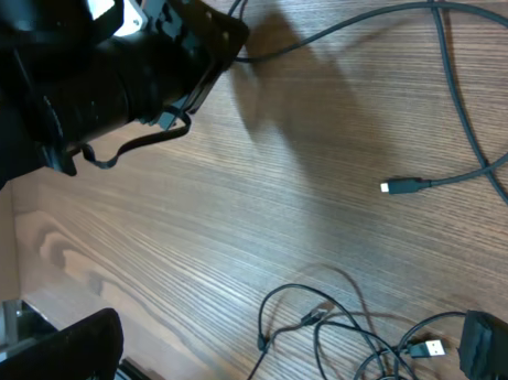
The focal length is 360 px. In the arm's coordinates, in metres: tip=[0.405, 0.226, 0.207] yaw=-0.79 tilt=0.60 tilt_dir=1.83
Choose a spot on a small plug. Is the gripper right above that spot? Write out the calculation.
Small plug: pixel (402, 185)
Where the gripper would land: (440, 208)
Gap right in the picture ≈ -0.030 m
Gap up in the picture ≈ 0.017 m
Picture right, in the arm's axes = (cos(yaw), sin(yaw)) = (cos(-0.79), sin(-0.79)) = (0.704, -0.710)
Picture up, in the arm's axes = (-sin(yaw), cos(yaw)) = (0.710, 0.704)
Move = gap right × picture right + gap up × picture up = -0.030 × (0.704, -0.710) + 0.017 × (0.710, 0.704) = (-0.009, 0.033) m
New position = tip + move = (0.405, 0.226) + (-0.009, 0.033) = (0.396, 0.259) m
Distance to move = √((-0.009)² + 0.033²) = 0.034 m
Lined up (within 0.02 m)? 0.034 ≥ 0.02, so no
